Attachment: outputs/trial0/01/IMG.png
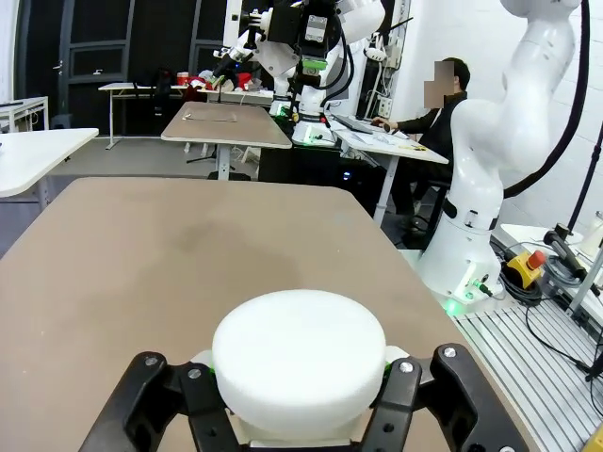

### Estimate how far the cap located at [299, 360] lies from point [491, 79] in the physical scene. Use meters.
The cap located at [299, 360] lies at a distance from point [491, 79] of about 3.17 meters.

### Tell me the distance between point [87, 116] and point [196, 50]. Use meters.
The actual distance between point [87, 116] and point [196, 50] is close to 1.62 meters.

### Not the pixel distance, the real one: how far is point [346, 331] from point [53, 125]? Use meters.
The vector from point [346, 331] to point [53, 125] has a length of 4.39 meters.

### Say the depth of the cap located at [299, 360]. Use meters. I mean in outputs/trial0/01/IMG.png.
The distance from the camera to the cap located at [299, 360] is 0.09 meters.

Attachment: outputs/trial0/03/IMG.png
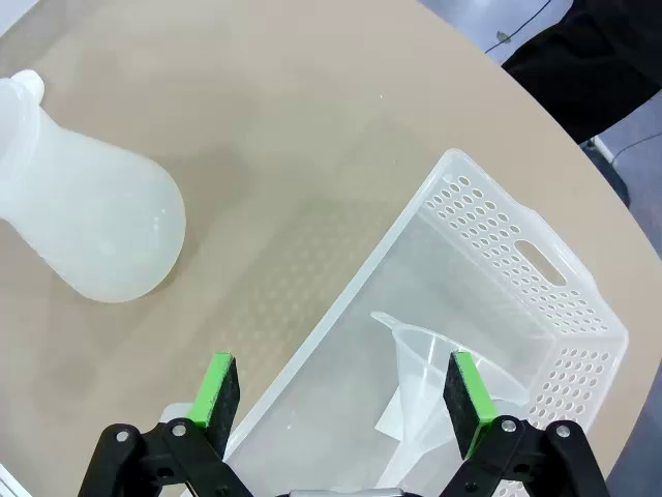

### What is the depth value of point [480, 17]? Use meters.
From the viewpoint of this photo, point [480, 17] is 1.37 meters away.

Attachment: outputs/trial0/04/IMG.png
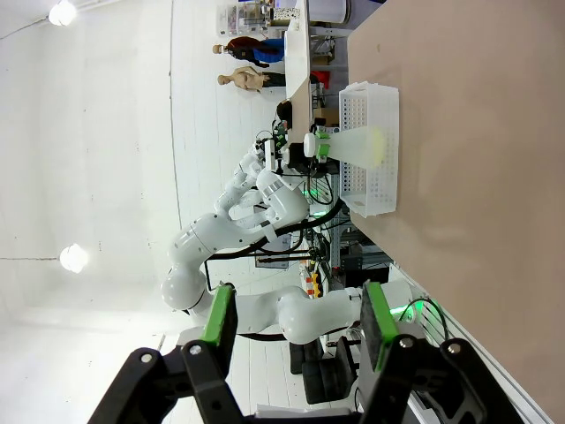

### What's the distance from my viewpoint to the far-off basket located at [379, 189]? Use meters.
The distance from the camera to the far-off basket located at [379, 189] is 0.65 meters.

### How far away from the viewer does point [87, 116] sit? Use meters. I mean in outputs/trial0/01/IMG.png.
In camera coordinates, point [87, 116] has a depth of 3.56 meters.

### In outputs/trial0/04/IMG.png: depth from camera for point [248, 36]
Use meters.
Point [248, 36] sits 3.16 meters from the camera.

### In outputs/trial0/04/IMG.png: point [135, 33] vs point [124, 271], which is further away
In terms of distance to the camera, between point [135, 33] and point [124, 271] the larger belongs to point [124, 271].

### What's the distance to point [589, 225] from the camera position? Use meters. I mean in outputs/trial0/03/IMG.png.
Point [589, 225] sits 0.32 meters from the camera.

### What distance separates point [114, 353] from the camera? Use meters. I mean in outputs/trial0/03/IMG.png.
The depth at point [114, 353] is 0.23 meters.

